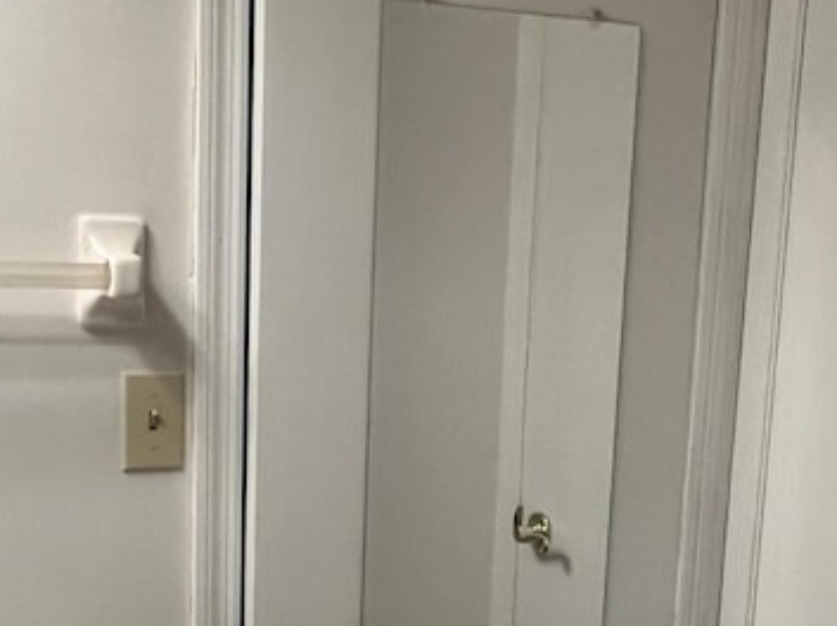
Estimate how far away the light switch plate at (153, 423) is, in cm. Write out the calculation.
Edges: (151, 372), (151, 474)
Physical span ≈ 11.0 cm
Span in pixels = 474 - 372 = 102 px
Focal length ≈ 1430 px
Distance = focal length × physical span / span in pixels = 1430 × 11.0 / 102 = 154.2 cm
